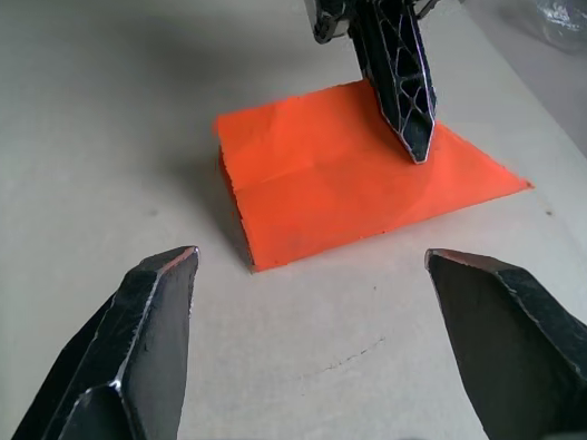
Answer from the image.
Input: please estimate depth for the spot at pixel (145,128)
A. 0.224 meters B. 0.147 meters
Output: A.
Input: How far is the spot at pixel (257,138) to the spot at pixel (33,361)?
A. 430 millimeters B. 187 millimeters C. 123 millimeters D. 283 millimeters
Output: C.
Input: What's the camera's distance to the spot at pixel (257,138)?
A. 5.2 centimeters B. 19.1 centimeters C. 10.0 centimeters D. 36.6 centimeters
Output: B.
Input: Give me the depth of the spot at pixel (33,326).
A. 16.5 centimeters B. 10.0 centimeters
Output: A.
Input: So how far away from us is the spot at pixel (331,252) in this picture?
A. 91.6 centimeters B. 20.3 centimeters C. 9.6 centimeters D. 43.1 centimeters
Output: B.
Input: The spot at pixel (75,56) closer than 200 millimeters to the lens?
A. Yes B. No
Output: B.
